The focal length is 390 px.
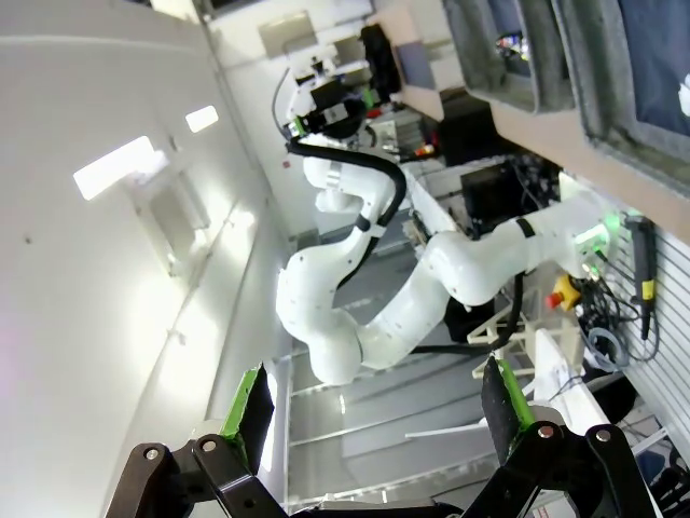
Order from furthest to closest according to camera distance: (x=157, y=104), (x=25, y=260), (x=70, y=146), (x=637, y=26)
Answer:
(x=157, y=104) → (x=70, y=146) → (x=25, y=260) → (x=637, y=26)

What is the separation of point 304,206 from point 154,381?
457.6 centimetres

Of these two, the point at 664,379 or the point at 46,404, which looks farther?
the point at 46,404

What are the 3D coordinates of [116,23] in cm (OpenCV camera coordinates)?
(-194.4, -211.7, 252.4)

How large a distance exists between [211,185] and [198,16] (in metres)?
3.292

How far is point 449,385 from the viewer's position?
3.570 m

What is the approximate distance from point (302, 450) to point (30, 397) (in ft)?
8.247

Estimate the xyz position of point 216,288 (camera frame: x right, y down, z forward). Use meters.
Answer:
(-1.048, 0.162, 3.166)

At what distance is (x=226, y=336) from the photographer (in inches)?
120.89

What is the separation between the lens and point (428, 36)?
1.589 meters

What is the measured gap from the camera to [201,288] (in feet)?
9.545

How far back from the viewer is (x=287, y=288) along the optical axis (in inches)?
30.48

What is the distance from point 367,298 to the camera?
186.98 inches

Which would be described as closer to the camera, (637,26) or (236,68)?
(637,26)

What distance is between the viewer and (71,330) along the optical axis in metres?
1.515

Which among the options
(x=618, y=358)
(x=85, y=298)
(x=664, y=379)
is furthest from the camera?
(x=85, y=298)

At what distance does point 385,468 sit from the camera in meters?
2.951

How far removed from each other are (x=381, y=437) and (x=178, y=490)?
346.5cm

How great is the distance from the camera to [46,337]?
134.9cm

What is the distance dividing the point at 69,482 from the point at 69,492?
0.043m

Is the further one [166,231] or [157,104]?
[157,104]

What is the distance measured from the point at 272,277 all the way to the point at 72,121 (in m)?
3.189

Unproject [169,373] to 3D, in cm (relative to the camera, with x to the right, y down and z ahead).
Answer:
(-103.3, 62.5, 215.5)
